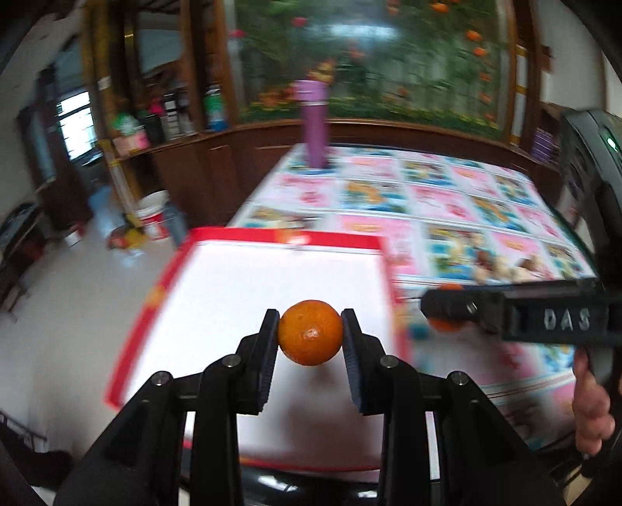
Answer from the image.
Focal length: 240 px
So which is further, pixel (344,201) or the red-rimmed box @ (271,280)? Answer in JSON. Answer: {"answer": "pixel (344,201)"}
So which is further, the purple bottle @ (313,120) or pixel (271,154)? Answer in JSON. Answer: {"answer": "pixel (271,154)"}
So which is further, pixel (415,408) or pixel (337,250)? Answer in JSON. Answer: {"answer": "pixel (337,250)"}
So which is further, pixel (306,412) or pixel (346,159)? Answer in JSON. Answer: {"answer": "pixel (346,159)"}
